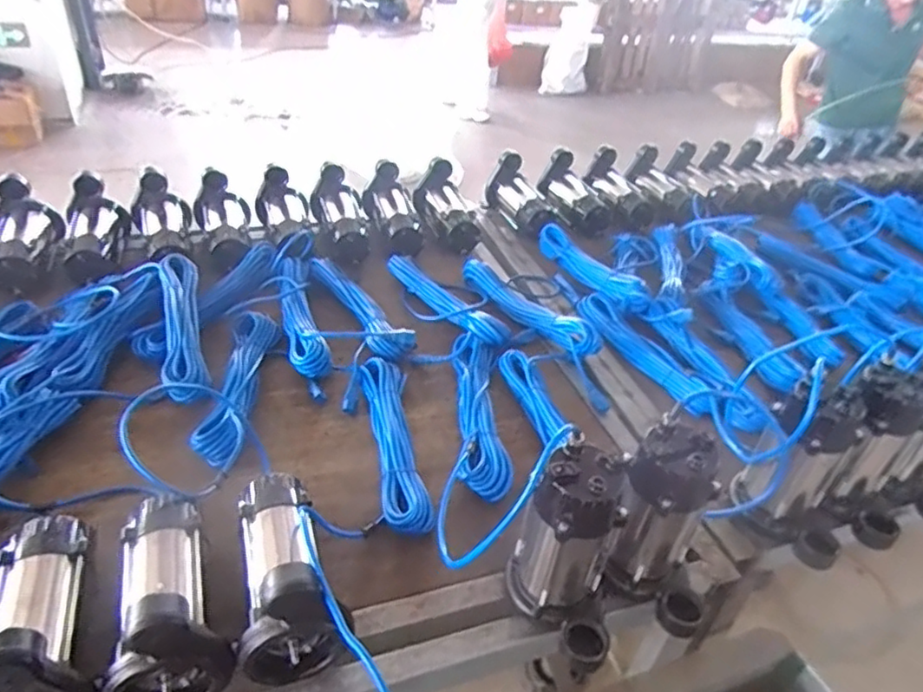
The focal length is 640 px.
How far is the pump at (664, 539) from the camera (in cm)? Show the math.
Endpoints: (685, 421), (662, 625)
Real size: about 25.1 cm
Size in pixels = sqrt((685 - 662)^2 + (625 - 421)^2) = 205 px
Distance = focal length * real size / size in pixels = 640 * 25.1 / 205 = 78.4 cm
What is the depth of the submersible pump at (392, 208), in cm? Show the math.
Endpoints: (376, 164), (414, 256)
Real size: about 23.4 cm
Size in pixels = sqrt((414 - 376)^2 + (256 - 164)^2) = 100 px
Distance = focal length * real size / size in pixels = 640 * 23.4 / 100 = 149.8 cm
